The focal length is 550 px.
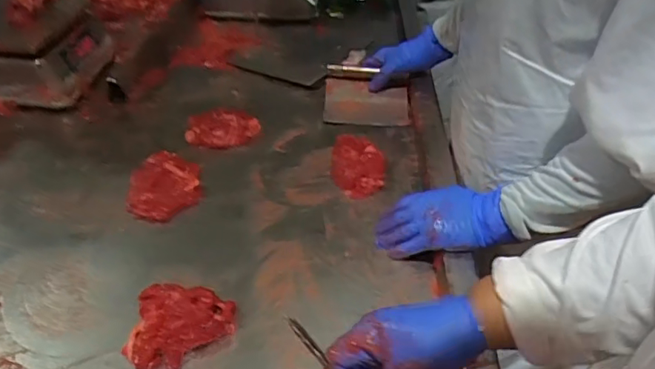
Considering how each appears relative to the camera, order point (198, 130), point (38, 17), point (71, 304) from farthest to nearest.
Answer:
point (38, 17) > point (198, 130) > point (71, 304)

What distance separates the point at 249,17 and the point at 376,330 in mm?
883

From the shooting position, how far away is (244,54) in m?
1.080

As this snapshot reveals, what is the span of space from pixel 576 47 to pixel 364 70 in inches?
17.00

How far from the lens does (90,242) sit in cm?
74.9

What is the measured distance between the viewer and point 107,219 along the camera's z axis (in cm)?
77.9

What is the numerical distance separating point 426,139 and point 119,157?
49.7cm

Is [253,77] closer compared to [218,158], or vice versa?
[218,158]

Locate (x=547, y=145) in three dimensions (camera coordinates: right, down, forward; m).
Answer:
(0.256, -0.045, 0.633)

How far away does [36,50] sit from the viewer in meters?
0.965

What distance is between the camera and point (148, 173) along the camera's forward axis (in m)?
0.812

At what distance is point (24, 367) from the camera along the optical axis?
608 millimetres

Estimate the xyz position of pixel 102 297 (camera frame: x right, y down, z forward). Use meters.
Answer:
(-0.278, 0.140, 0.673)

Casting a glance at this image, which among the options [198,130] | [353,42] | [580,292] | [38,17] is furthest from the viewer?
[353,42]

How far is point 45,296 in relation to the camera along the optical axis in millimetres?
680

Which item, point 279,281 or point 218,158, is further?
point 218,158

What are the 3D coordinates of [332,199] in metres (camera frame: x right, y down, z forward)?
(0.007, 0.022, 0.790)

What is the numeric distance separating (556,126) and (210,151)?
51.6 centimetres

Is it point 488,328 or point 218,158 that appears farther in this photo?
point 218,158

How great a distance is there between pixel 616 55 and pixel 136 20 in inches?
42.73

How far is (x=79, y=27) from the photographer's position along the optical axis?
3.419ft

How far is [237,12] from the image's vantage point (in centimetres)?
117.3

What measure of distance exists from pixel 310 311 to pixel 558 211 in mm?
298
